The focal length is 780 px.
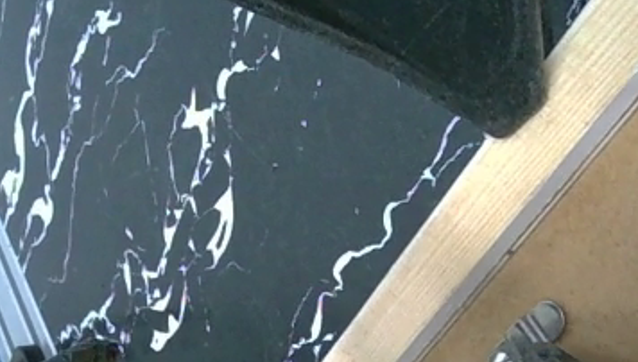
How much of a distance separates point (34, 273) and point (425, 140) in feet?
0.85

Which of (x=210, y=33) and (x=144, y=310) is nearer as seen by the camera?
(x=210, y=33)

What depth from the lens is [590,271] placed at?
0.461ft

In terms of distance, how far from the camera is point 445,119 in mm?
183

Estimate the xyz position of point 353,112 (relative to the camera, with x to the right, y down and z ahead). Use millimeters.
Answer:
(9, -18, 207)

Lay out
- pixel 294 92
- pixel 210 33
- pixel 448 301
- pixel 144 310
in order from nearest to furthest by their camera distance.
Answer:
pixel 448 301 < pixel 294 92 < pixel 210 33 < pixel 144 310

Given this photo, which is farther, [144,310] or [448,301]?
[144,310]

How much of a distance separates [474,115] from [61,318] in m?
0.27

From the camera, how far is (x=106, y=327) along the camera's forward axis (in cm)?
31.8

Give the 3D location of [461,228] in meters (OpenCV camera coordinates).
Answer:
(0.028, 0.010, 0.153)

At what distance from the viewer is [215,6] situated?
25.8 centimetres

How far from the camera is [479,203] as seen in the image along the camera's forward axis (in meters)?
0.15

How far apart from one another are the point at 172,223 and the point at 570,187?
0.546 ft

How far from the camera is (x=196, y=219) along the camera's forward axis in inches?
10.44

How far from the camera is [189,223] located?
0.883ft

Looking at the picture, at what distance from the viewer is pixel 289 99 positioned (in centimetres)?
22.8

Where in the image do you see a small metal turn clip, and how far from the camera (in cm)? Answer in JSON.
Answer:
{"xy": [531, 332], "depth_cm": 14.8}

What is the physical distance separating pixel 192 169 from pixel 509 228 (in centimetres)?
14.6
